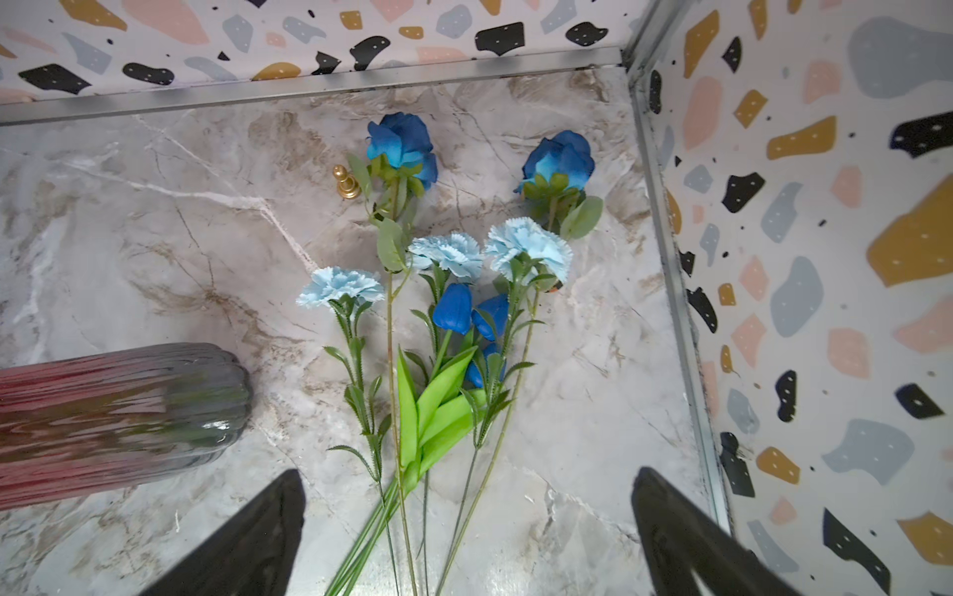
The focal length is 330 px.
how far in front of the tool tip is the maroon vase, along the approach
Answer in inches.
about 3.7 inches
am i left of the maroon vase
no
